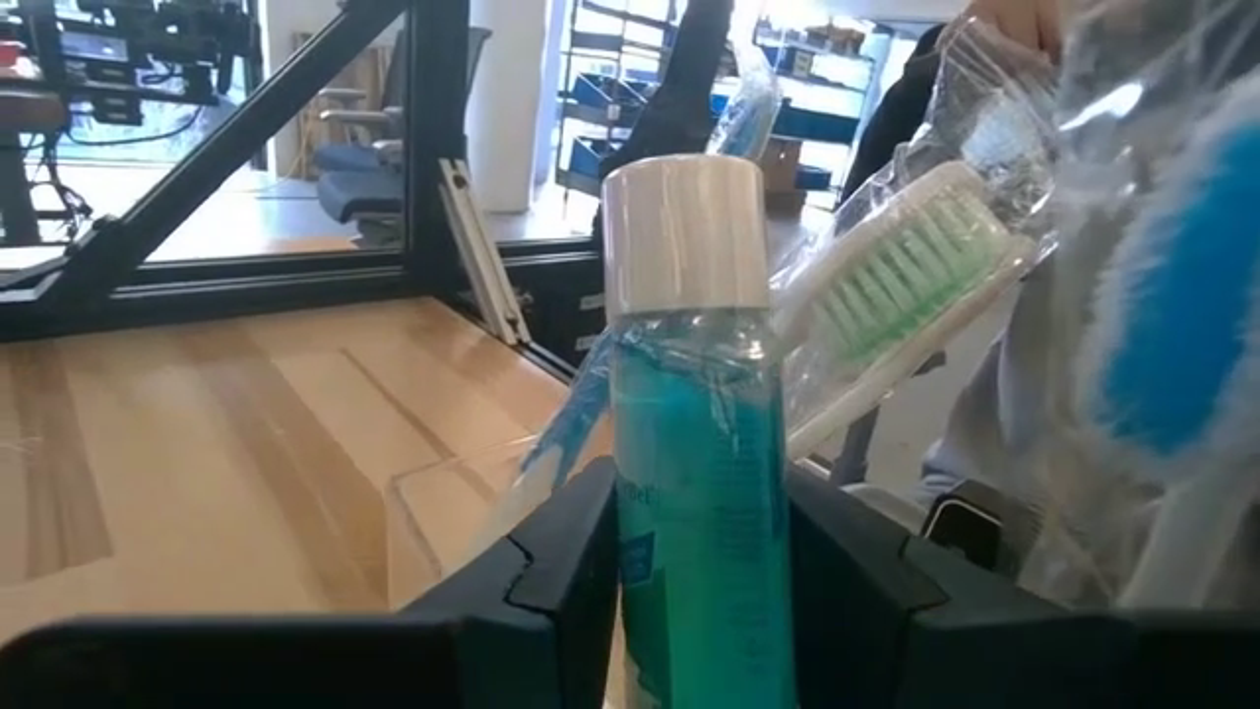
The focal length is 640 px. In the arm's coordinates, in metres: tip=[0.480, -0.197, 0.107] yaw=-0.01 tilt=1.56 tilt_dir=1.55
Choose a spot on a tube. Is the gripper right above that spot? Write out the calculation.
Tube: at (693, 453)
Going straight down, the gripper lands at: (692, 471)
Offset right in the image ≈ -0.004 m
Offset up in the image ≈ -0.024 m, after correcting for the viewing angle (in raw pixels, the point is above the landing spot)
Image right, in the arm's axes = (cos(yaw), sin(yaw)) = (cos(-0.01), sin(-0.01)) = (1.000, -0.010)
Image up, in the arm's axes = (-sin(yaw), cos(yaw)) = (0.010, 1.000)
Move = offset right × image right + offset up × image up = -0.004 × (1.000, -0.010) + (-0.024) × (0.010, 1.000) = (-0.004, -0.024) m
Target = tip + move = (0.480, -0.197) + (-0.004, -0.024) = (0.476, -0.221) m
Length of the move = √((-0.004)² + (-0.024)²) = 0.024 m
Lined up (within 0.02 m)? 0.024 ≥ 0.02, so no
